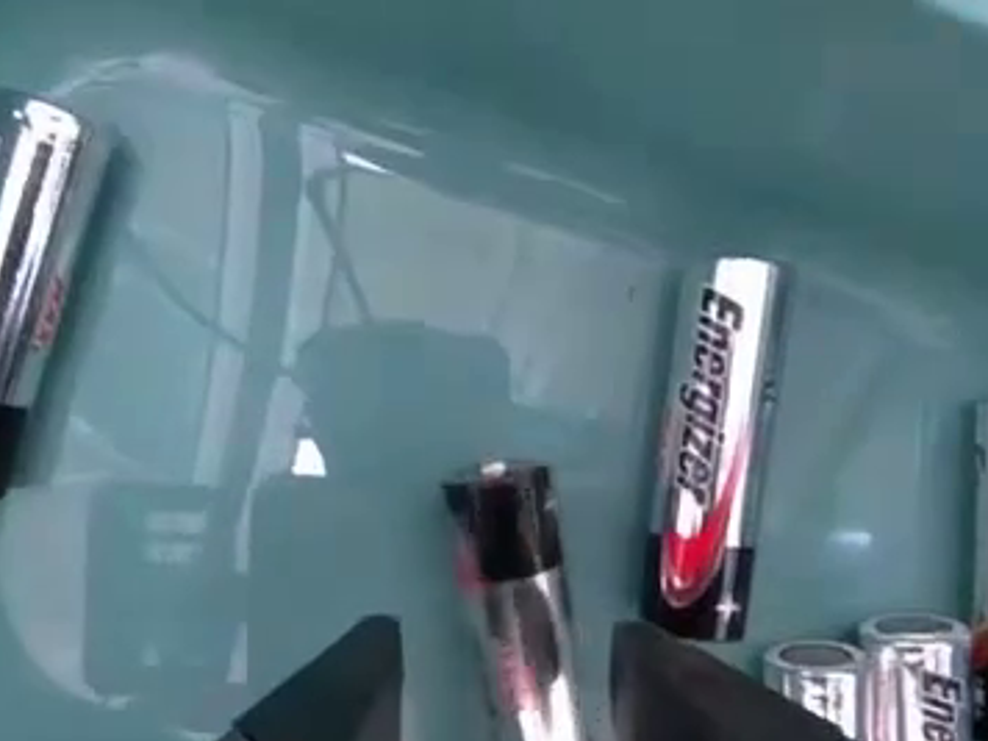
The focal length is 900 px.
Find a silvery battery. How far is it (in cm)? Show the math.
Pixel: (914, 642)
Endpoints: (872, 703), (969, 703)
Size in the image = 969 - 872 = 97 px
Physical size ~ 1.4 cm
Depth = focal length * physical size / size in the image = 900 * 1.4 / 97 = 13.0 cm
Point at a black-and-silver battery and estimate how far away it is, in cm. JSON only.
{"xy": [40, 162], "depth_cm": 10.9}
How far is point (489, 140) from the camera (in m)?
0.115
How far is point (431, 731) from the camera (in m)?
0.129
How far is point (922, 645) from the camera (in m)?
0.121
